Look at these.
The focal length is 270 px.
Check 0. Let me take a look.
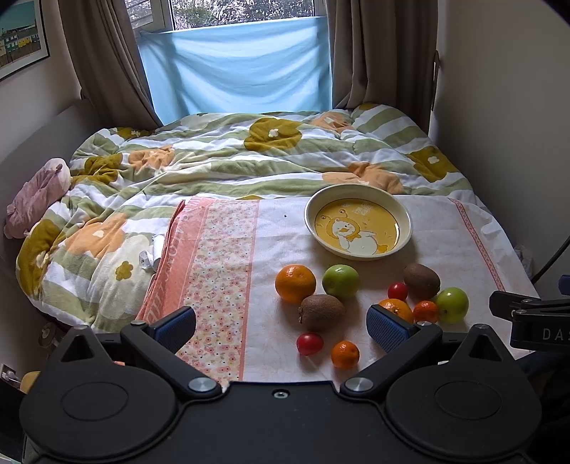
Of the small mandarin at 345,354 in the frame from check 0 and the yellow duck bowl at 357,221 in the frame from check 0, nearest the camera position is the small mandarin.
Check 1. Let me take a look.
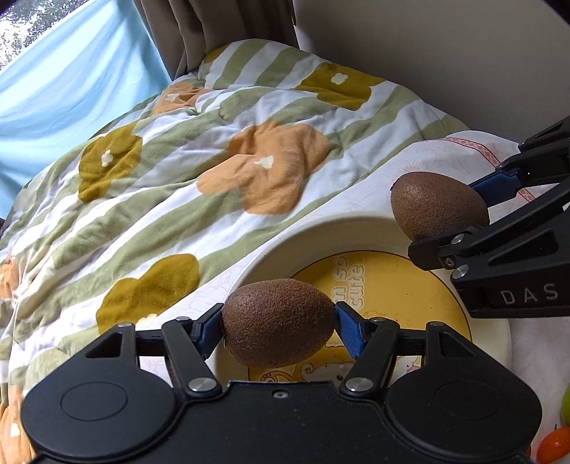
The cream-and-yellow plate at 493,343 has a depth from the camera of 5.1 inches.
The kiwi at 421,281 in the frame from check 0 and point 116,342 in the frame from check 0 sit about 15.6 inches from each other.
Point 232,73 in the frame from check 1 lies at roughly 29.9 inches from the camera.
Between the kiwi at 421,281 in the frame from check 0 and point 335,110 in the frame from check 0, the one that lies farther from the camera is point 335,110 in the frame from check 0.
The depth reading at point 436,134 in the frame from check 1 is 18.3 inches.
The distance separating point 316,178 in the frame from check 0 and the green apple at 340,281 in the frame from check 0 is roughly 23.6 inches.
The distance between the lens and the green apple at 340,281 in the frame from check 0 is 14.4 inches.
